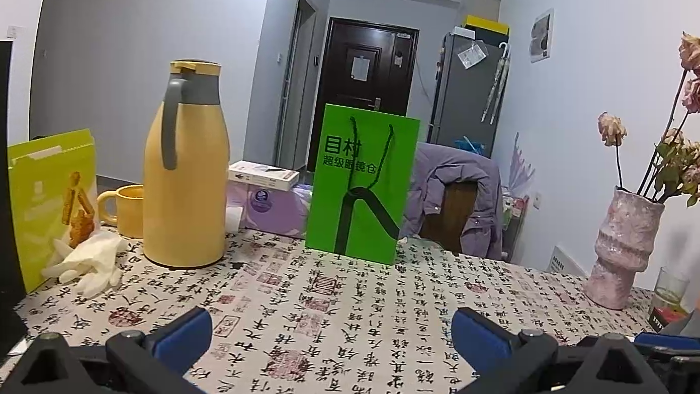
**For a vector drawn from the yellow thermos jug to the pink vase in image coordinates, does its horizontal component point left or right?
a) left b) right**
b)

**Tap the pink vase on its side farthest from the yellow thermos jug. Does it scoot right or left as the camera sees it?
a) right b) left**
b)

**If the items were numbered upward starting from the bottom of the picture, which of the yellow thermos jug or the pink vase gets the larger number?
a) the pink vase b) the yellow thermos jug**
b)

